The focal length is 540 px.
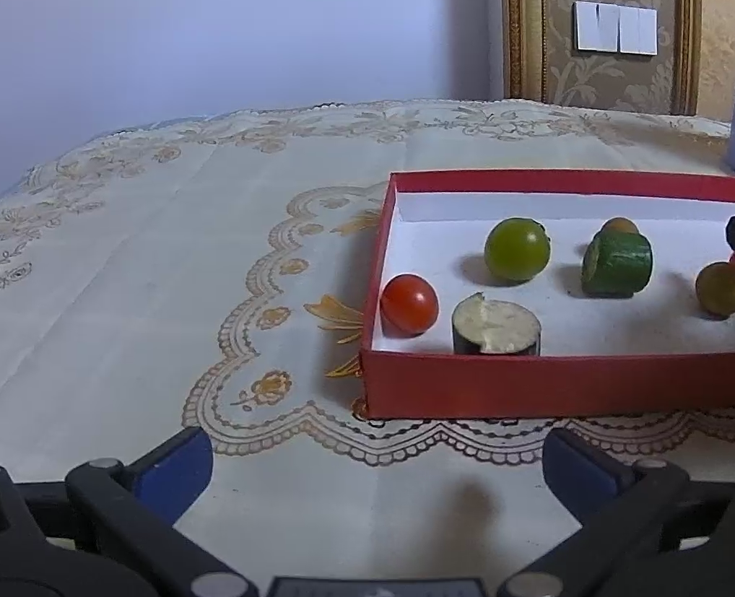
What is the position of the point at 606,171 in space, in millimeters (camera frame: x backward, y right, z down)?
(-328, 159, -85)

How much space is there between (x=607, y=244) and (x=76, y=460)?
26.6 cm

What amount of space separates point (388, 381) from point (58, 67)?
101.5 cm

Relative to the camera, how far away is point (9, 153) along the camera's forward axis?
924mm

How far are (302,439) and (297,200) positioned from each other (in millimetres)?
250

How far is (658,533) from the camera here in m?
0.070

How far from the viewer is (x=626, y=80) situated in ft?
2.812

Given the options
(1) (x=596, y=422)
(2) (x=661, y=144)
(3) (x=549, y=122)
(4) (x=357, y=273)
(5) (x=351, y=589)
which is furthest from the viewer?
(3) (x=549, y=122)

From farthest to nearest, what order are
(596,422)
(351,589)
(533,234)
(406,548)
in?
(533,234), (596,422), (406,548), (351,589)

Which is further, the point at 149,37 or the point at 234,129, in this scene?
the point at 149,37

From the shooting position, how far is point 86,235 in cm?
39.8

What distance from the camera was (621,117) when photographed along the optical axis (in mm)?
591

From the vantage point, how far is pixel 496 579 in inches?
5.68

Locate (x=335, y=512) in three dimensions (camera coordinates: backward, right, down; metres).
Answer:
(-0.171, -0.011, 0.072)

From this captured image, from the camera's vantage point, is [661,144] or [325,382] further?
[661,144]

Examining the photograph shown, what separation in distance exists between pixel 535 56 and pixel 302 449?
84.3 centimetres

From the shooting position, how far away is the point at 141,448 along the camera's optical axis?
0.200 metres

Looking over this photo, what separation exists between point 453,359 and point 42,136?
3.498 ft

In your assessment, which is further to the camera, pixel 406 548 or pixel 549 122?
pixel 549 122

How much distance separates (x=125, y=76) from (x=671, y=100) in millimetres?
1046

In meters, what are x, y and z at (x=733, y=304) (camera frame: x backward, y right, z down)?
(-0.230, 0.188, 0.003)

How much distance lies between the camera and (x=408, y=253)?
1.045 feet

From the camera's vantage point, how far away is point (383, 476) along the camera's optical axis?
184mm
